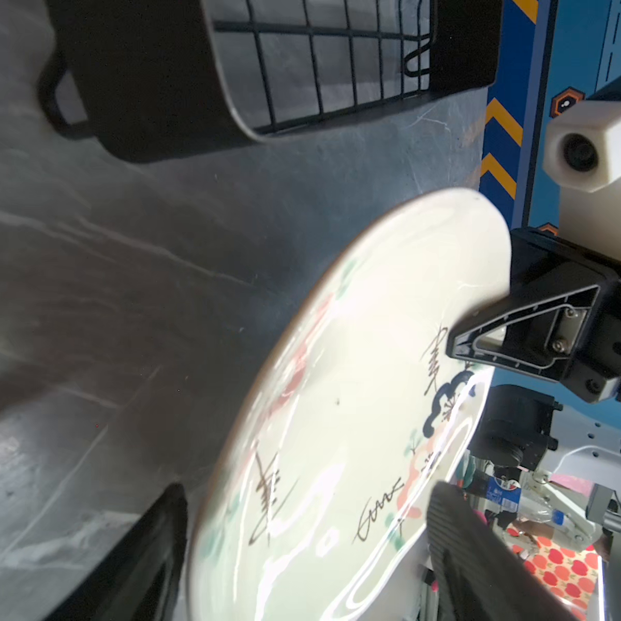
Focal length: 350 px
Prompt: Which half of the photo could you skip when looking for the part of the black dish rack at pixel (196, 76), left or right?
Response: right

Prompt: If a hand at the photo's centre retreats from the black dish rack at pixel (196, 76), does it go right or left?
Response: right

